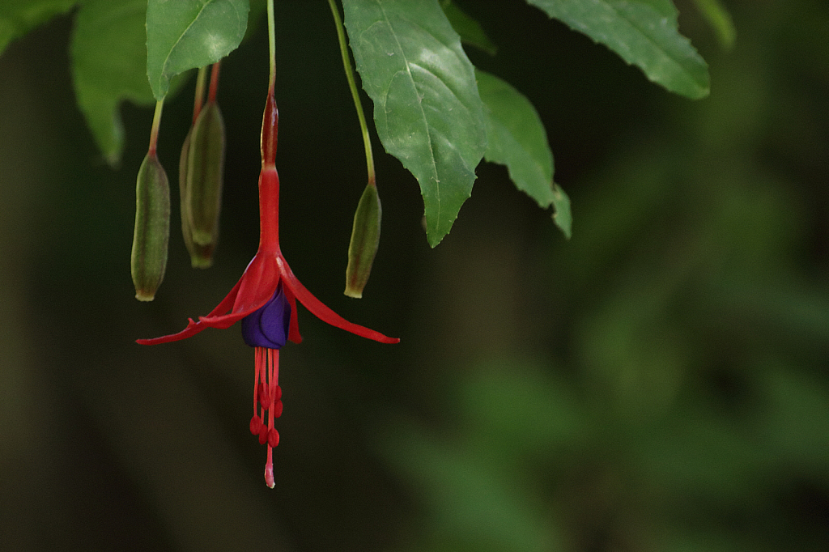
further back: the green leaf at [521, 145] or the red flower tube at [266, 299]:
The green leaf.
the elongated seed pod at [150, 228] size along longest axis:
2.1 cm.
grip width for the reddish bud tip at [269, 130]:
0.2 cm.
